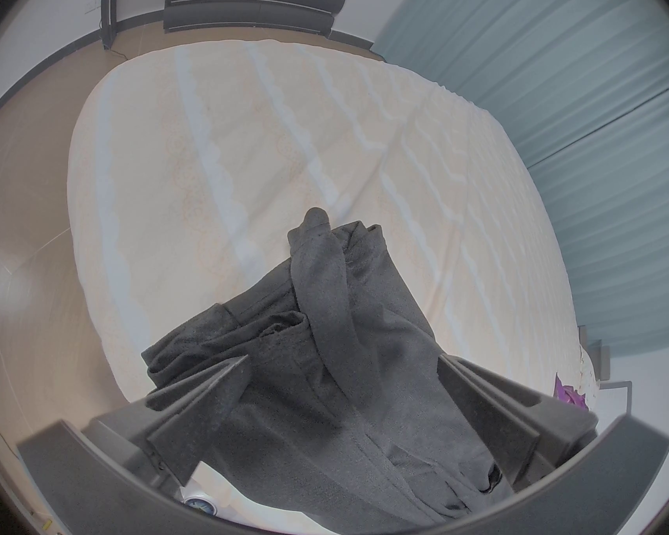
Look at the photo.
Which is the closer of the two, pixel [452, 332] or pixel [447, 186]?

pixel [452, 332]

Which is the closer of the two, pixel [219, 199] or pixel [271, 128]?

pixel [219, 199]

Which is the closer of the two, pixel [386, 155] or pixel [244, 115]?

pixel [244, 115]

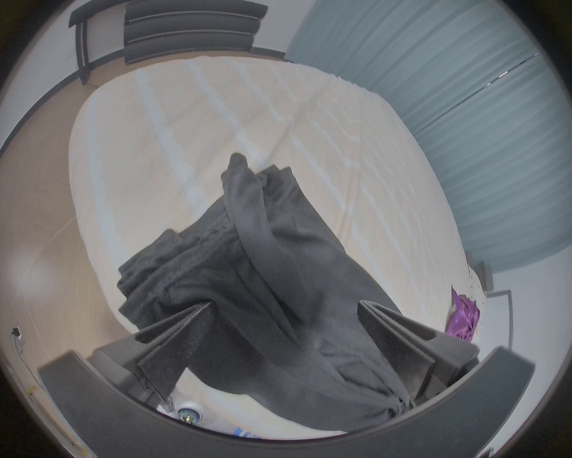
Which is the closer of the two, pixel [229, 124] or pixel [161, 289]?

pixel [161, 289]

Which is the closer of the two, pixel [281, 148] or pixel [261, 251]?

pixel [261, 251]

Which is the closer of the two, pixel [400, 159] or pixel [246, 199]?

pixel [246, 199]

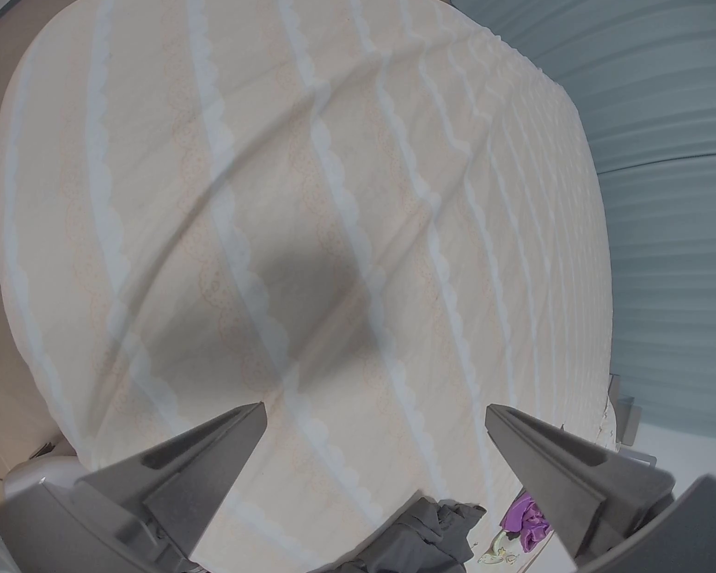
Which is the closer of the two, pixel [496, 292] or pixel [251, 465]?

pixel [251, 465]

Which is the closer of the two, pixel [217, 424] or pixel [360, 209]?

pixel [217, 424]

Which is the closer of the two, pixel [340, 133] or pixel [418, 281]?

pixel [340, 133]

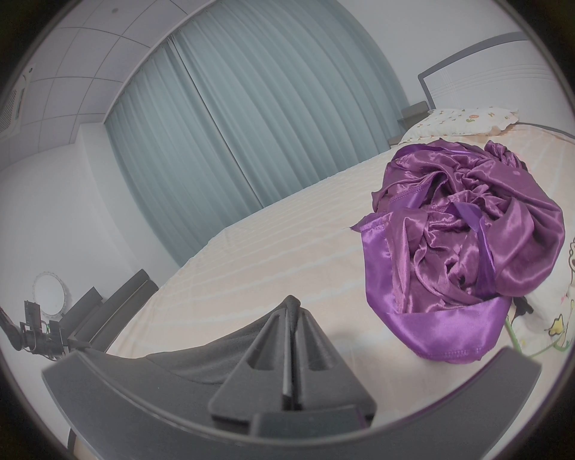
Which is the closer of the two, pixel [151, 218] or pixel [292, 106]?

pixel [292, 106]

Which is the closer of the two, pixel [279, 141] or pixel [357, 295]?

pixel [357, 295]

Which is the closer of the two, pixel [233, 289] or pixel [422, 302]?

pixel [422, 302]

